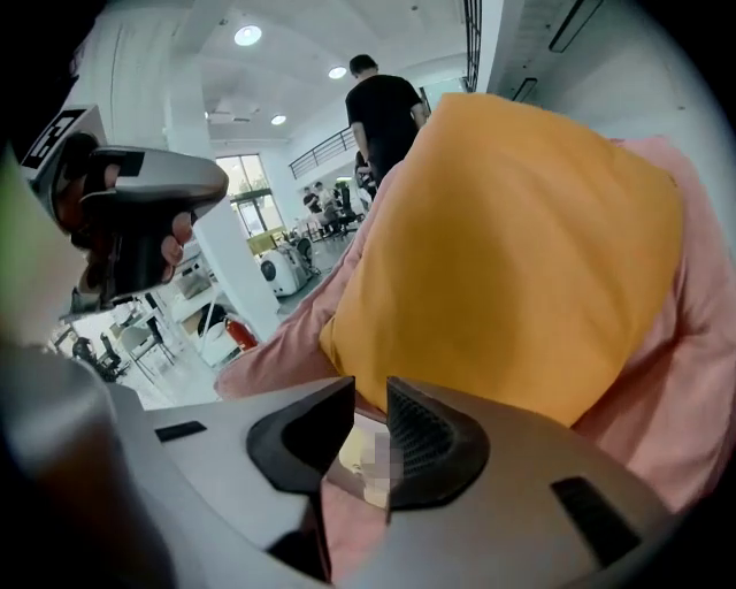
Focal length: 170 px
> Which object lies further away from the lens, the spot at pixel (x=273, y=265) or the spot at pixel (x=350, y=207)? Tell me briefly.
It would be the spot at pixel (x=350, y=207).
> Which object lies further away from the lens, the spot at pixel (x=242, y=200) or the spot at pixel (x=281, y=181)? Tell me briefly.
It would be the spot at pixel (x=281, y=181).
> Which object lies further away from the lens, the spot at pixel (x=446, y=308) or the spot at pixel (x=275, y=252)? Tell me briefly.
It would be the spot at pixel (x=275, y=252).
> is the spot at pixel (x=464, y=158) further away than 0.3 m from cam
No
